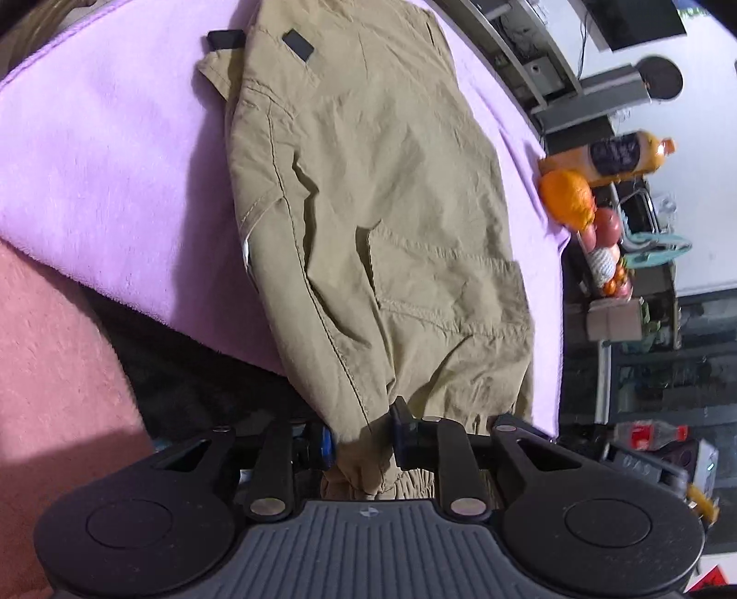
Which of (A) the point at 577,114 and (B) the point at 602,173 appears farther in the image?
(A) the point at 577,114

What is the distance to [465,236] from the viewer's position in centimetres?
25.4

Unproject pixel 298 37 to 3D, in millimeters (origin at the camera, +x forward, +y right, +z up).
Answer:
(171, -50, 200)

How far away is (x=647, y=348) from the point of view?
2.31 meters

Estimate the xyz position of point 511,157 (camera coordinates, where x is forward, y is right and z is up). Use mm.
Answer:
(446, 215, 255)

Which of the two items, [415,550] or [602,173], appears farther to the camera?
[602,173]

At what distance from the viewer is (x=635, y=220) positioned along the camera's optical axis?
6.270ft

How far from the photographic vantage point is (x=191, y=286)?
14.1 centimetres

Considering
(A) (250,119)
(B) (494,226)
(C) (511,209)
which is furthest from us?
(C) (511,209)

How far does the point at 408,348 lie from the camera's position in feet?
0.58

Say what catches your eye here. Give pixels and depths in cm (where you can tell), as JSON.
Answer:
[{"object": "lilac blanket", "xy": [115, 161], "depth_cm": 11.4}, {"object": "cola bottle", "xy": [645, 436], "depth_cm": 47.9}, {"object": "pink blanket", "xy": [55, 369]}, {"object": "orange juice bottle", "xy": [617, 157], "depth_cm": 43.1}]

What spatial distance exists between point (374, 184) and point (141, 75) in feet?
0.52

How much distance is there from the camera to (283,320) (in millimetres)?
124

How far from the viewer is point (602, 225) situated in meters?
0.56

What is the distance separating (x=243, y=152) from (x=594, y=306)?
76.5cm

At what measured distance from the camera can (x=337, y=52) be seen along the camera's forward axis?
0.20m

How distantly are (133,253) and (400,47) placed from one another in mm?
322

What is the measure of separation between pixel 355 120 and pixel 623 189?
2666 mm
